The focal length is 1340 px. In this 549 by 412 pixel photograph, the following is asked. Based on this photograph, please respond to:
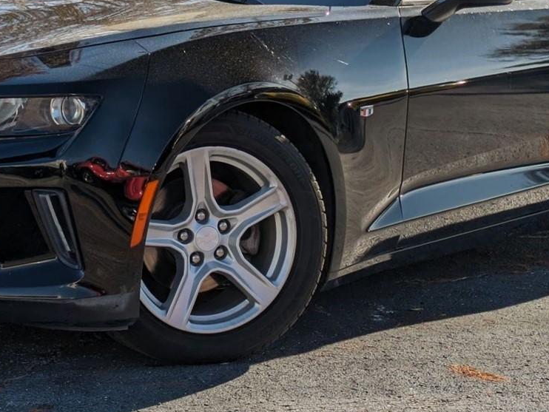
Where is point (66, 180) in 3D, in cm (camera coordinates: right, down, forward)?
(-56, -7, 358)

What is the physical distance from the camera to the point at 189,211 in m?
3.95

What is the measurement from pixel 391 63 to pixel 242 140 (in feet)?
2.33

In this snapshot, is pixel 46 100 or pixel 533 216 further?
pixel 533 216

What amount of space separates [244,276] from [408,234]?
2.43 feet

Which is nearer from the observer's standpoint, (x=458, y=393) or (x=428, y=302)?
(x=458, y=393)

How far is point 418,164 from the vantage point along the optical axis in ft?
14.8

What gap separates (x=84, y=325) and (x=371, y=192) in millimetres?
1124

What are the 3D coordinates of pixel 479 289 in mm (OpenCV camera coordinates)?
(791, 320, 5218)

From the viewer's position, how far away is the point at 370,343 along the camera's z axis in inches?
175

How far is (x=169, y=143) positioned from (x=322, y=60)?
710mm

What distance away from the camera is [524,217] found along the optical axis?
16.5 feet

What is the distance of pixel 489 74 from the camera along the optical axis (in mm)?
4740

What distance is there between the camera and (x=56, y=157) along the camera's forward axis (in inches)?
141

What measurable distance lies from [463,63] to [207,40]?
1.13m

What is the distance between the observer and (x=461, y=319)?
4.79 meters

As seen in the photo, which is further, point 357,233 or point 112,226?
point 357,233

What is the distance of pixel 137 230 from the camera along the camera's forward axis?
3713 mm

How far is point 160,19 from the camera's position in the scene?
4020 mm

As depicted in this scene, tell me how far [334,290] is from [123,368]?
1.24 metres

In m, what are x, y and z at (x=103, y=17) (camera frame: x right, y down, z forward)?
(-0.52, -0.58, 4.05)
